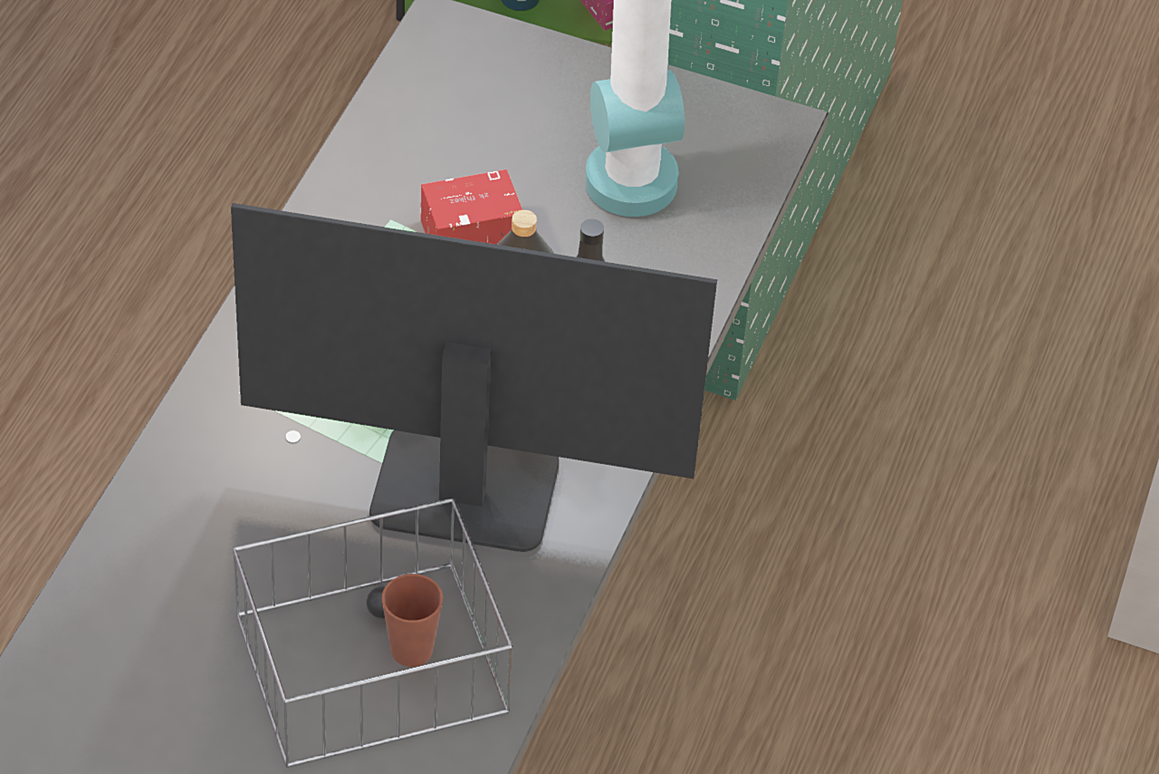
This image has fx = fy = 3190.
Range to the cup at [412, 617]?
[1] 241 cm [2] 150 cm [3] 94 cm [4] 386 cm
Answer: 4
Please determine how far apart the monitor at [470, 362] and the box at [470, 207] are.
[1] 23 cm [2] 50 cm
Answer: 2
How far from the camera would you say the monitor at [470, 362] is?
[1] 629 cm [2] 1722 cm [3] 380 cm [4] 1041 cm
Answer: 3
